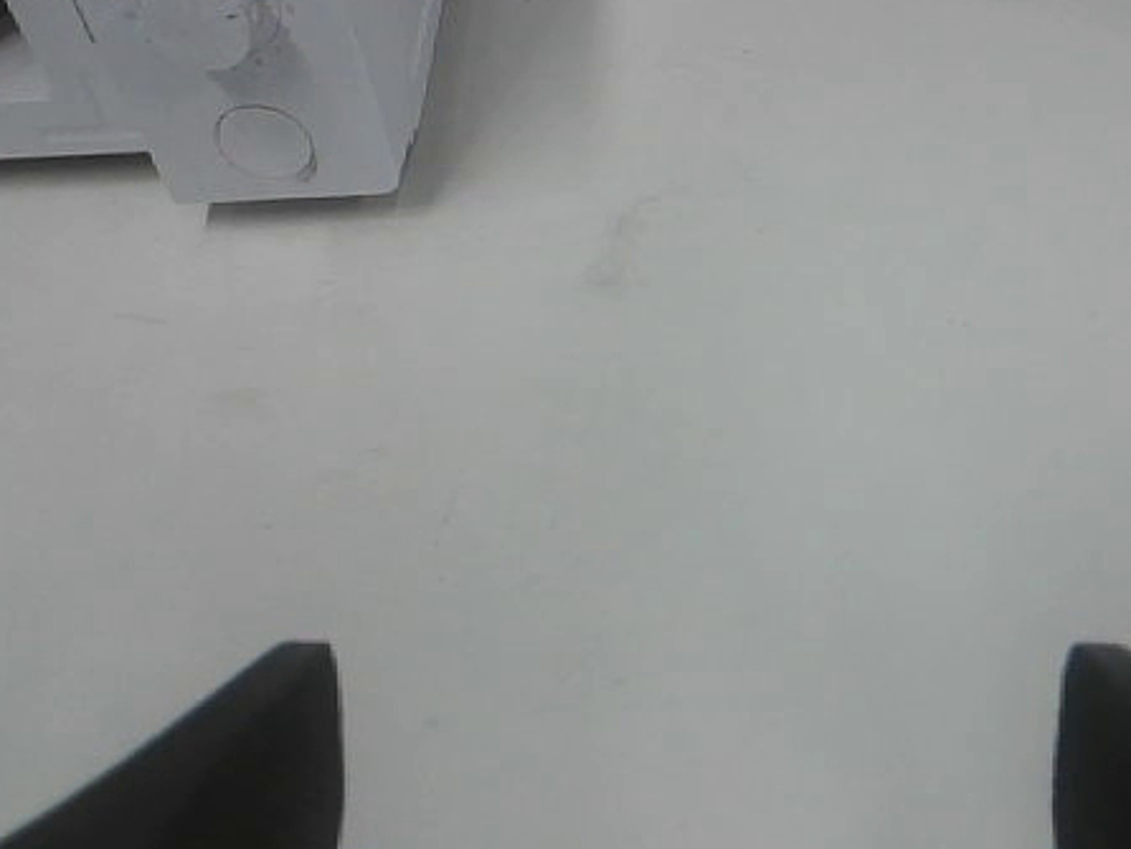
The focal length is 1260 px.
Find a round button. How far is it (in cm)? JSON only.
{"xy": [264, 143], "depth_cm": 49.6}
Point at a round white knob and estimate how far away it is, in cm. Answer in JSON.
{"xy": [209, 16], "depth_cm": 43.4}
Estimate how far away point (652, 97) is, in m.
0.581
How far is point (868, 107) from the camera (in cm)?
56.9
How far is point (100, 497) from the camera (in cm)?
44.3
